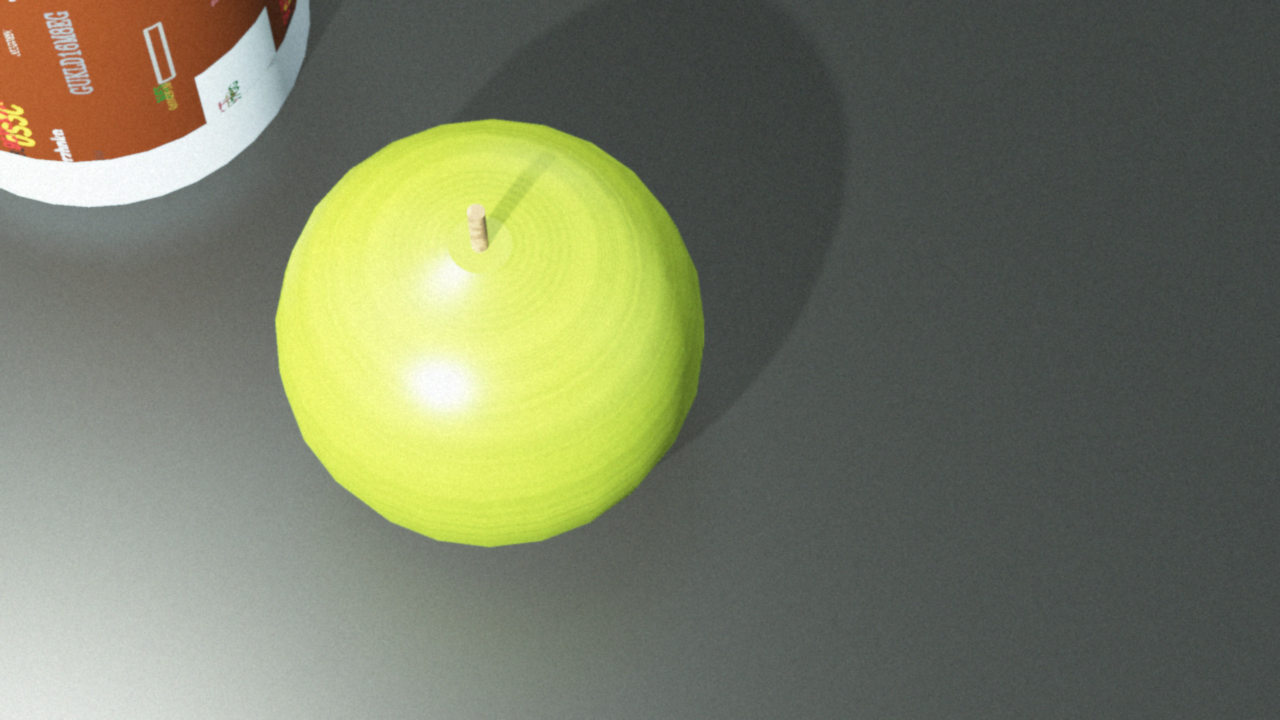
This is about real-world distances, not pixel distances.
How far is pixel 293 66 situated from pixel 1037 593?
0.483 ft

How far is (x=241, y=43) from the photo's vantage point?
1.705 ft

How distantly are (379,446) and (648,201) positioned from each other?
0.175 feet

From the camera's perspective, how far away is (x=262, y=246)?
0.537 m

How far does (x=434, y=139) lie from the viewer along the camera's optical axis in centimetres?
48.7

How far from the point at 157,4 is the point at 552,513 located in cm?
9.5

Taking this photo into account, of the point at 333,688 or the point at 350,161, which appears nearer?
the point at 333,688

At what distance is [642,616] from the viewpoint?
510mm

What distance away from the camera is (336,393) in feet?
1.564

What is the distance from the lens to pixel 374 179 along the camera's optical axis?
48.3cm

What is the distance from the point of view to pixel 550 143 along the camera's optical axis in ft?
1.596

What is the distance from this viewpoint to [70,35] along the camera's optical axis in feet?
1.612

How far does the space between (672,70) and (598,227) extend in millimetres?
79

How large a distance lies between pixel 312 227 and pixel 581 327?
45 millimetres

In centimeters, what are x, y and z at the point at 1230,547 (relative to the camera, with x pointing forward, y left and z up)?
(51.4, -9.0, -2.9)

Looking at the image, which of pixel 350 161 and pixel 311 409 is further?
pixel 350 161

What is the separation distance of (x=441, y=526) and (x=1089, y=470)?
0.104 metres

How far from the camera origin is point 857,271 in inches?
21.01

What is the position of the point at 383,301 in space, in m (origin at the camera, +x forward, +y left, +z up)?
(0.472, 0.036, 0.008)

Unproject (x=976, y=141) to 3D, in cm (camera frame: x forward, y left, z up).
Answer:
(54.3, -5.4, 3.5)

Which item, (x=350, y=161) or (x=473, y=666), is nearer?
(x=473, y=666)
